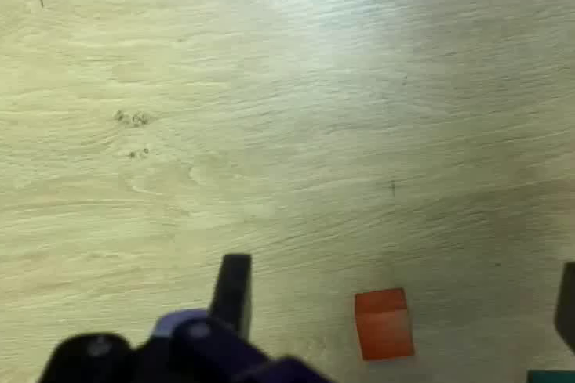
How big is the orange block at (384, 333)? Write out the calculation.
True span ≈ 5.1 cm
Edges: (378, 291), (388, 358)
Span in pixels = √((388 − 378)² + (358 − 291)²) = 68 px
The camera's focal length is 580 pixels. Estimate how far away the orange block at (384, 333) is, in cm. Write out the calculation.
Distance from the camera = focal length × true span ÷ span in pixels = 580 × 5.1 ÷ 68 = 43.5 cm
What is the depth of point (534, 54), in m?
0.392
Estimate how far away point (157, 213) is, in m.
0.458
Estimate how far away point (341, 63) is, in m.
0.408
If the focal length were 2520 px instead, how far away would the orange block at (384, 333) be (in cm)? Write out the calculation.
Distance from the camera = focal length × true span ÷ span in pixels = 2520 × 5.1 ÷ 68 = 189.0 cm
